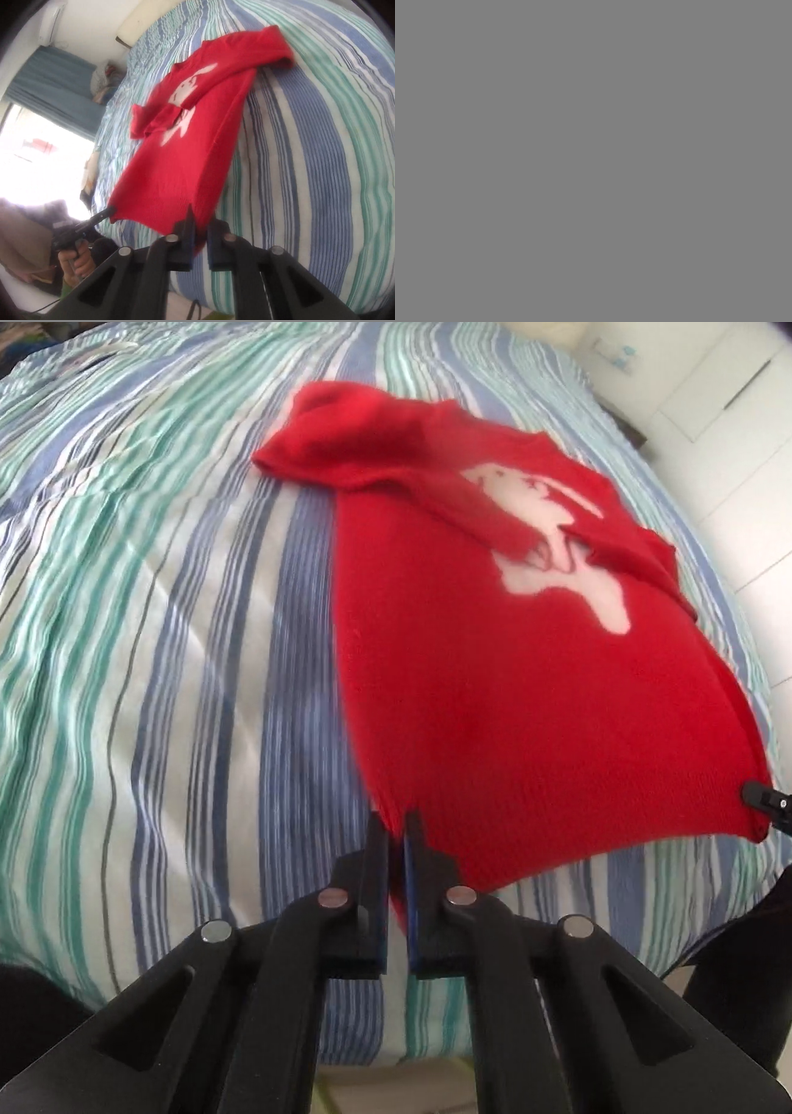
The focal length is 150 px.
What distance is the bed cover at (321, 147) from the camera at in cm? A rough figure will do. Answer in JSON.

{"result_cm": 13}

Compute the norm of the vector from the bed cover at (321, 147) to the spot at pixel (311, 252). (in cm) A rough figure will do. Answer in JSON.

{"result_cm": 12}

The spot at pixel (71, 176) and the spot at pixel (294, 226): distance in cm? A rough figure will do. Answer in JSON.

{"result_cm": 235}

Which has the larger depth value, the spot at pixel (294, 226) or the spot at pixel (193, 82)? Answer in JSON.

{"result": "spot at pixel (193, 82)"}

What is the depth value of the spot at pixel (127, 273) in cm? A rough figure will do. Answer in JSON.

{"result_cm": 5}

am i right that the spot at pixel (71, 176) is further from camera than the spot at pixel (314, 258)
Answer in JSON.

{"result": true}

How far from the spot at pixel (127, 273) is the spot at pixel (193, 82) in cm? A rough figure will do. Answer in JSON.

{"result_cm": 35}

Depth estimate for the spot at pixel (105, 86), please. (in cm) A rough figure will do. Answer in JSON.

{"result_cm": 167}

